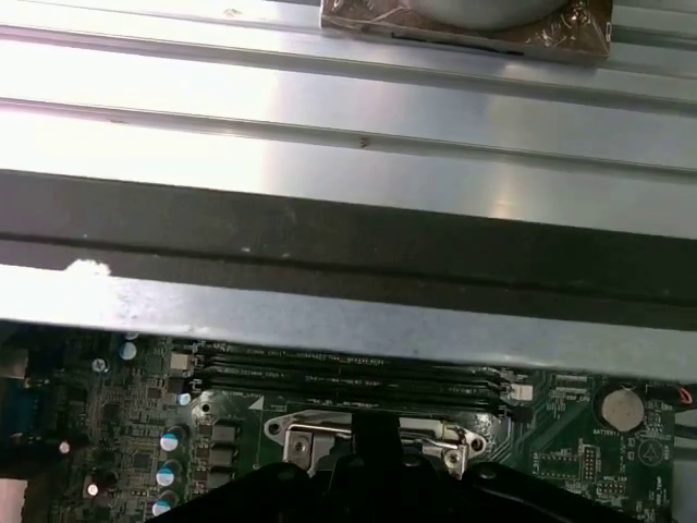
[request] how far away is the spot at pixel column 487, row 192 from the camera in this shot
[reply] ~9.3 inches
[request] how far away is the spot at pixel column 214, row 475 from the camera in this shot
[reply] ~7.4 inches
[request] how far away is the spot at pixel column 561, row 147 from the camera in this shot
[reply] ~9.4 inches
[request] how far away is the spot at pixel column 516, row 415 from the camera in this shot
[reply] ~7.3 inches
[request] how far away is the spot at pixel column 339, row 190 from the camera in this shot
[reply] ~9.2 inches
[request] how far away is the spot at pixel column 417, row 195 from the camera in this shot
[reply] ~9.2 inches
